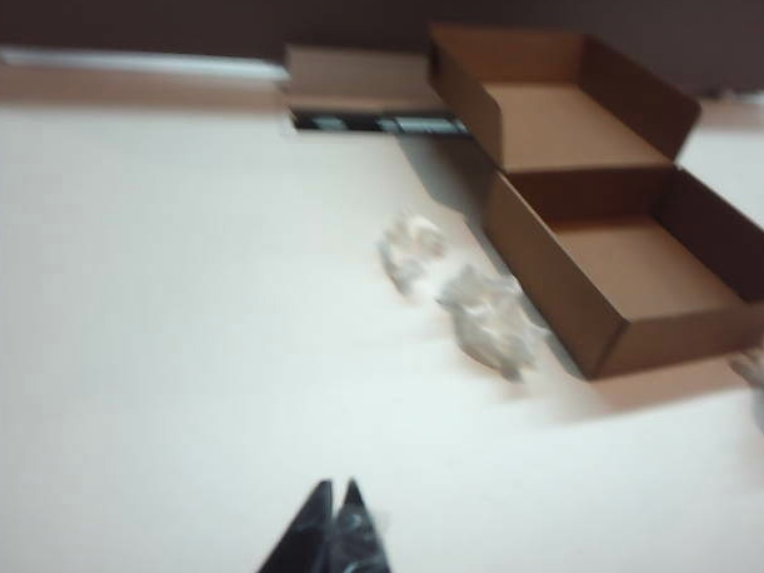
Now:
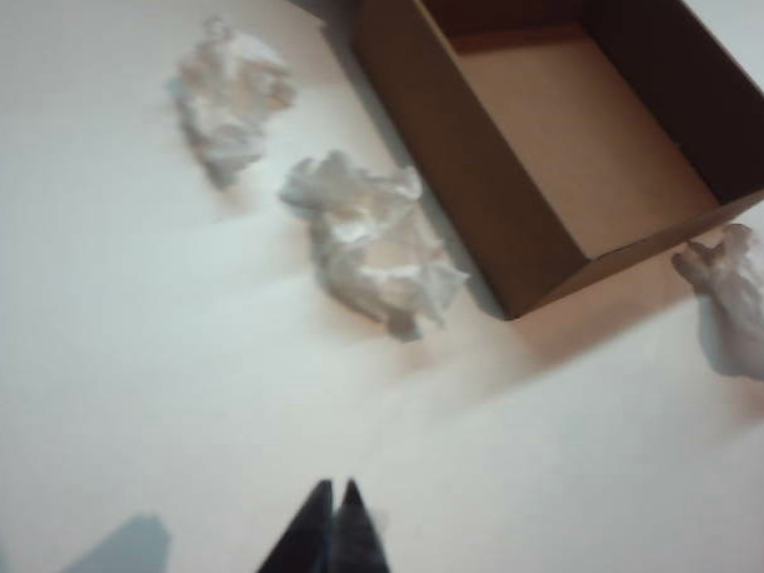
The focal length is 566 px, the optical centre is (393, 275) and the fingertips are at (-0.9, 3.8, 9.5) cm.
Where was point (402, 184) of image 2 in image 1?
[508, 285]
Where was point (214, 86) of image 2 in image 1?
[402, 241]
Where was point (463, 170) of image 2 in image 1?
[551, 285]
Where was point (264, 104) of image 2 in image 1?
[429, 252]
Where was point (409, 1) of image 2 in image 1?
[514, 195]
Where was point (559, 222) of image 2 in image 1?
[605, 299]
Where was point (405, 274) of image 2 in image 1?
[511, 333]
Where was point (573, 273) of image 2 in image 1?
[620, 333]
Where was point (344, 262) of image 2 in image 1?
[471, 324]
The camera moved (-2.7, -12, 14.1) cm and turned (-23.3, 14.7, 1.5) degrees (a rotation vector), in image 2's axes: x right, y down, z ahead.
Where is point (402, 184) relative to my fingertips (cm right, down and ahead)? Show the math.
Match in image 1: (508, 285)
Lens distortion: small
Corrected for the turn = (508, 285) rotated by (23.3, -14.7, -1.5) degrees = (359, 43)
Parallax in y = 43 - 184 = -141 px
Pixels from centre = 43 - 275 = -232 px
Depth = (focal length * move down - pixels from centre * move ahead) / parallax = (566 * (-12) - (-232) * 14.1) / (-141) = (-6792 - (-3271.2)) / (-141) = -3520.8 / (-141) = 25.0 cm
Right of the camera = (x - centre x) * depth / focal length = (402 - 393) * 25.0 / 566 = 0.4 cm
Down from the camera = (y - centre y) * depth / focal length = (184 - 275) * 25.0 / 566 = -4.0 cm
From the fingertips = (right, down, depth) - fingertips = (0.4, -4.0, 25.0) - (-0.9, 3.8, 9.5) = (1.3, -7.8, 15.5) cm
If I closed now, would that point be between the fingertips? no
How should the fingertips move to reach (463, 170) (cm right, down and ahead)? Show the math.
Match in image 1: (551, 285)
Lens distortion: small
Corrected for the turn = (551, 285) rotated by (23.3, -14.7, -1.5) degrees = (403, 44)
Parallax in y = 44 - 170 = -126 px
Pixels from centre = 44 - 275 = -231 px
Depth = (focal length * move down - pixels from centre * move ahead) / parallax = (566 * (-12) - (-231) * 14.1) / (-126) = (-6792 - (-3257.1)) / (-126) = -3534.9 / (-126) = 28.1 cm
Right of the camera = (x - centre x) * depth / focal length = (463 - 393) * 28.1 / 566 = 3.5 cm
Down from the camera = (y - centre y) * depth / focal length = (170 - 275) * 28.1 / 566 = -5.2 cm
From the fingertips = (right, down, depth) - fingertips = (3.5, -5.2, 28.1) - (-0.9, 3.8, 9.5) = (4.4, -9.0, 18.6) cm
If I closed now, would that point be between the fingertips? no
